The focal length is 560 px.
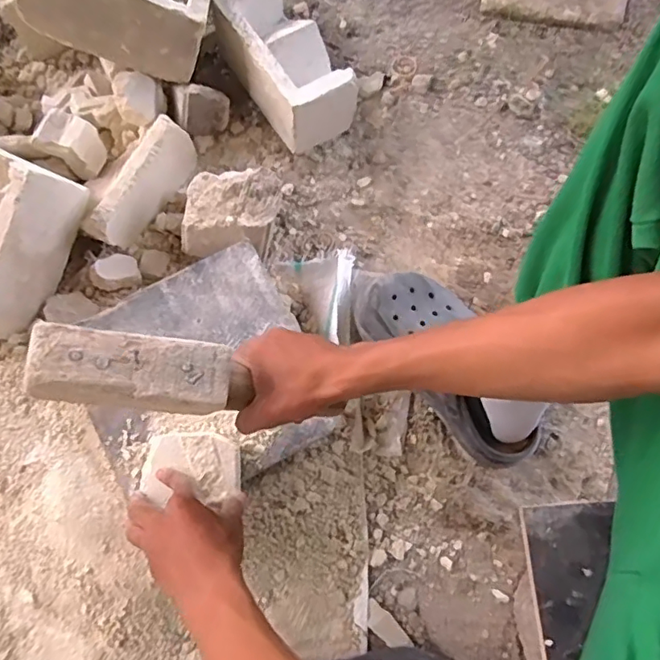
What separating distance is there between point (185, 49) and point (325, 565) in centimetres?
62.3

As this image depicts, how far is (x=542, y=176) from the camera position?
2.483 ft

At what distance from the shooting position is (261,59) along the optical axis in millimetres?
700

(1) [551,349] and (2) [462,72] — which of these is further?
(2) [462,72]

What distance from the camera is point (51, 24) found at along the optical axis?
2.206 feet

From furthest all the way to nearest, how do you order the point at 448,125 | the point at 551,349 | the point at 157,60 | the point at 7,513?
the point at 448,125 → the point at 157,60 → the point at 7,513 → the point at 551,349

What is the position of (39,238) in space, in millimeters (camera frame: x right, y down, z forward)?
(-329, -103, 648)

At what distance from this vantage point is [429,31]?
813 mm

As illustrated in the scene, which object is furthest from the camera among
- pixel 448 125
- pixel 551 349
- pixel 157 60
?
pixel 448 125

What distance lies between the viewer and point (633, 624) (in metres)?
0.34

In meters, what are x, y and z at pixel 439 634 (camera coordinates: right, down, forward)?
(0.122, 0.342, 0.607)

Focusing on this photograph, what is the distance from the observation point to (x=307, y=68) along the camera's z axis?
730 mm

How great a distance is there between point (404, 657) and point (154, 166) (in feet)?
2.06

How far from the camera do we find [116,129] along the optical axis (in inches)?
29.75

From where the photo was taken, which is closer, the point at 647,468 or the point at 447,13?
the point at 647,468

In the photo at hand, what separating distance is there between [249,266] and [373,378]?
0.922 ft

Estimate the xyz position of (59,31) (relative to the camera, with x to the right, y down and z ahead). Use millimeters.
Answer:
(-316, -349, 681)

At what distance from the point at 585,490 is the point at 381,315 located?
32.2 centimetres

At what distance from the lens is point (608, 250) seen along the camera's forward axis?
1.281 ft

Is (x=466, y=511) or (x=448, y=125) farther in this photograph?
(x=448, y=125)

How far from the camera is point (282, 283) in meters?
0.72

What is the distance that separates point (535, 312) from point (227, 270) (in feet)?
1.26

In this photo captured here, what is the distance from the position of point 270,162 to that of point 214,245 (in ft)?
0.56
